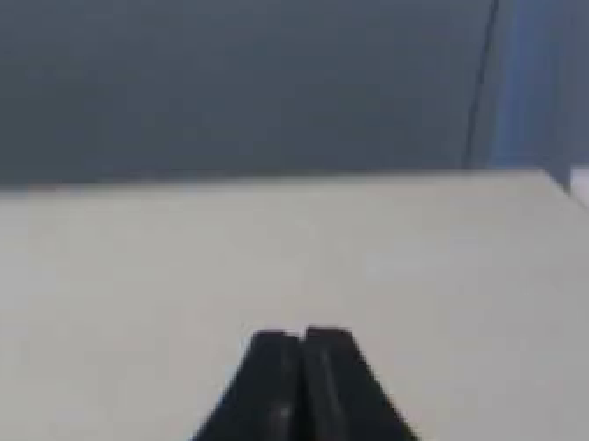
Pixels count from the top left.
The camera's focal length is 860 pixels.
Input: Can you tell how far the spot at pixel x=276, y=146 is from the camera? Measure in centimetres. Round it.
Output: 99 cm, roughly.
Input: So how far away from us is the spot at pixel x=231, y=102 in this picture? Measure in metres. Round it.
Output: Depth: 0.96 m.
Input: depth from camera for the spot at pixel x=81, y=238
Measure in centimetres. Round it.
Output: It's roughly 61 cm from the lens.
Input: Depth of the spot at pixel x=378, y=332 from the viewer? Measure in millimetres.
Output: Somewhere near 516 mm.
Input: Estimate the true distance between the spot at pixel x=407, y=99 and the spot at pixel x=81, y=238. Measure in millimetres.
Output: Estimated: 506 mm.
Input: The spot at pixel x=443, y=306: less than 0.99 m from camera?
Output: yes
